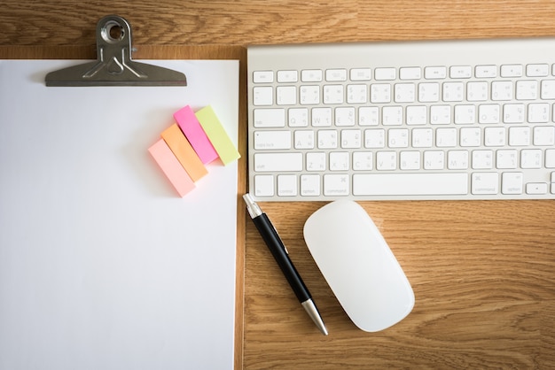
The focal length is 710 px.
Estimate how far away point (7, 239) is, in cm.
59.6
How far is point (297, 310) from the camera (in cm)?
58.9
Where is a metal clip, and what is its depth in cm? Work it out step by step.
Position in the image: (115, 63)
Edge pixels: (48, 73), (184, 75)
Size in pixels = sqrt((184 - 48)**2 + (75 - 73)**2) = 136 px
Physical size ~ 11.5 cm
Depth = focal length * physical size / size in pixels = 710 * 11.5 / 136 = 60.0 cm
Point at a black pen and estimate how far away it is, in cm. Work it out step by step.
Position in the image: (284, 261)
Edge pixels: (245, 194), (326, 334)
Size in pixels = sqrt((326 - 245)**2 + (334 - 194)**2) = 162 px
Physical size ~ 13.3 cm
Depth = focal length * physical size / size in pixels = 710 * 13.3 / 162 = 58.3 cm
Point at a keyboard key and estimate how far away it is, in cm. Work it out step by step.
Position in the image: (410, 184)
Edge pixels: (353, 184), (467, 184)
Size in pixels = 467 - 353 = 114 px
Physical size ~ 9.4 cm
Depth = focal length * physical size / size in pixels = 710 * 9.4 / 114 = 58.5 cm
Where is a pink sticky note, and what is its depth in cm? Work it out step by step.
Position in the image: (195, 134)
Edge pixels: (180, 109), (211, 161)
Size in pixels = sqrt((211 - 180)**2 + (161 - 109)**2) = 61 px
Physical size ~ 5.1 cm
Depth = focal length * physical size / size in pixels = 710 * 5.1 / 61 = 59.4 cm
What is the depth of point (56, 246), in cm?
59.3
